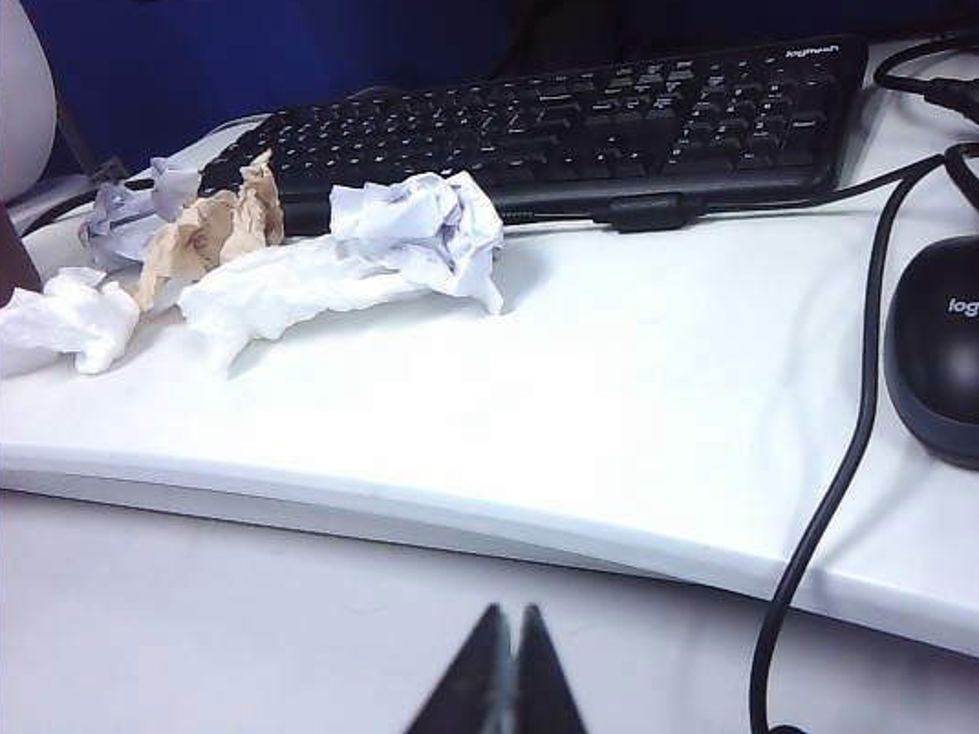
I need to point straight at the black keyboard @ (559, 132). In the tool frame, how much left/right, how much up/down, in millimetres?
The gripper should go 16 mm to the left and 85 mm down.
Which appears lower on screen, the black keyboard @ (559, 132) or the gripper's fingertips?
The gripper's fingertips are lower in the image.
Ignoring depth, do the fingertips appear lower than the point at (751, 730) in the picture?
No.
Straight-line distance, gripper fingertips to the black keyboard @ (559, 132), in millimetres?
The black keyboard @ (559, 132) is 391 mm away.
